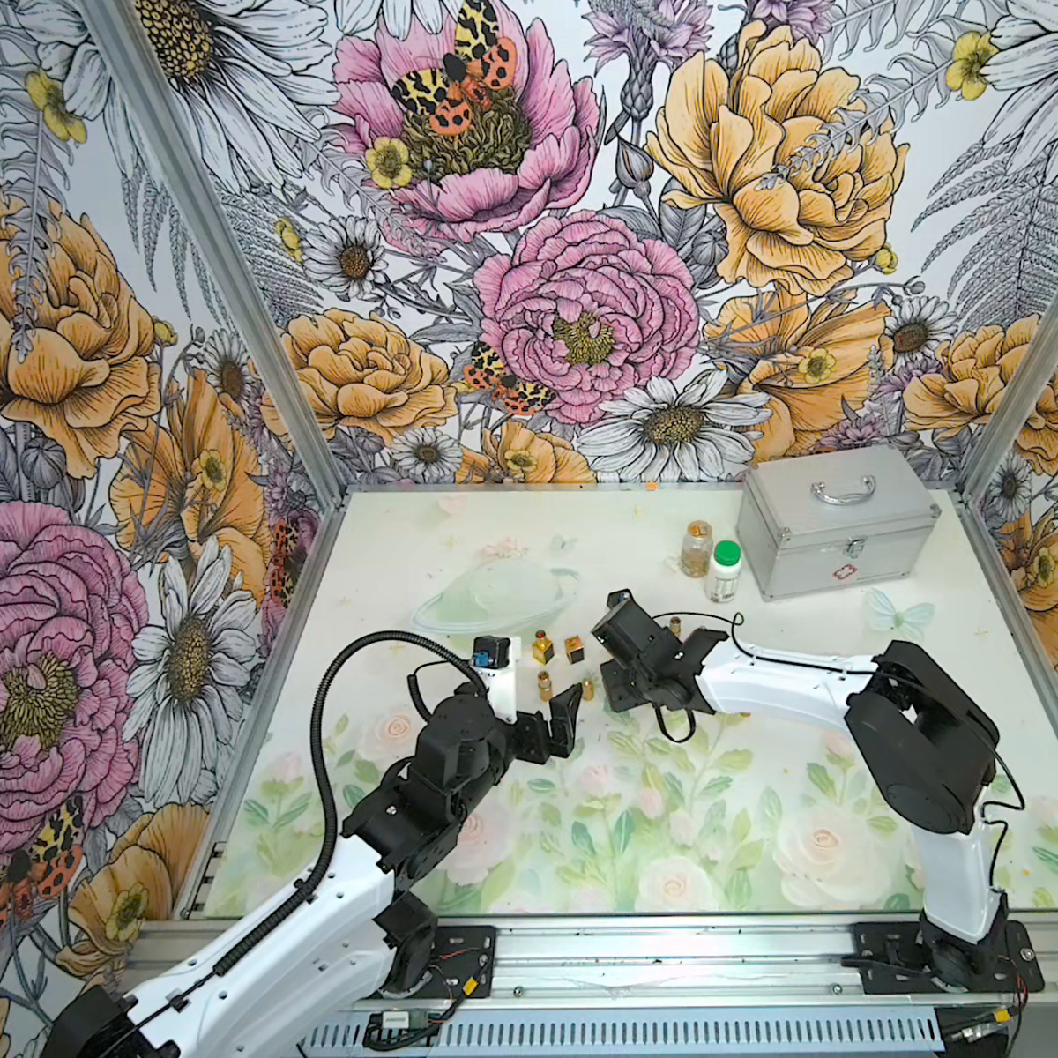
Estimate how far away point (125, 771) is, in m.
0.757
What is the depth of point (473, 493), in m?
1.268
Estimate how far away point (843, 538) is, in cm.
100.9
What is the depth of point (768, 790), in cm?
88.5
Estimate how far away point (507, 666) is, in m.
0.711
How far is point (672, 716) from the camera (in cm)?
95.6
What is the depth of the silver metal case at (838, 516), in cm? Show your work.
Opposite edges: (827, 449), (848, 584)
Physical span: about 21.7 cm
Span in pixels = sqrt((848 - 827)^2 + (584 - 449)^2) = 137 px
Focal length: about 670 px
Distance = focal length * physical span / span in pixels = 670 * 21.7 / 137 = 106.1 cm
